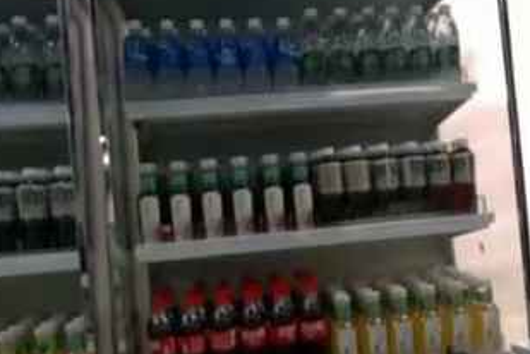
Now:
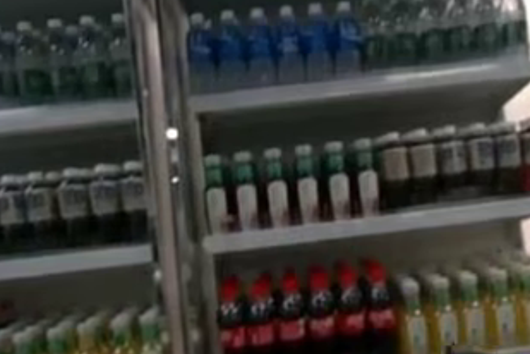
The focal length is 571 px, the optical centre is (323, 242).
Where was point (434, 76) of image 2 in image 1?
[370, 94]
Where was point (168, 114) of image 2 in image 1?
[102, 120]
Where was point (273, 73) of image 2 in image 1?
[211, 83]
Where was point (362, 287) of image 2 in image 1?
[295, 299]
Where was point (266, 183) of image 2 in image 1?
[201, 193]
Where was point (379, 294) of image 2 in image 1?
[312, 306]
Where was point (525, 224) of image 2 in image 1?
[456, 241]
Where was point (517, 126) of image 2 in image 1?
[448, 146]
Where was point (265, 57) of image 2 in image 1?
[203, 67]
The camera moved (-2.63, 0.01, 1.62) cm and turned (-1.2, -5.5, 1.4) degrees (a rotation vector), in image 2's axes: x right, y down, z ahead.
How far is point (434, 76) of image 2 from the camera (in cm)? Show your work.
In image 1: (370, 94)
Lens distortion: small
Without the rotation = (370, 94) rotated by (1.2, 5.5, -1.4) degrees = (422, 77)
Parallax in x = 422 - 434 = -12 px
Pixels from centre = 422 - 323 = 99 px
Depth = (focal length · move right - pixels from centre · move ahead) / parallax = (571 · (-2.63) - 99 · 1.62) / (-12) = (-1501.73 - 160.38) / (-12) = -1662.11 / (-12) = 138.5 cm
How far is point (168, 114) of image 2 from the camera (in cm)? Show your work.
In image 1: (102, 120)
Lens distortion: small
Without the rotation = (102, 120) rotated by (1.2, 5.5, -1.4) degrees = (159, 116)
Parallax in x = 159 - 168 = -9 px, too small to triangulate
Depth ≈ 123.0 cm
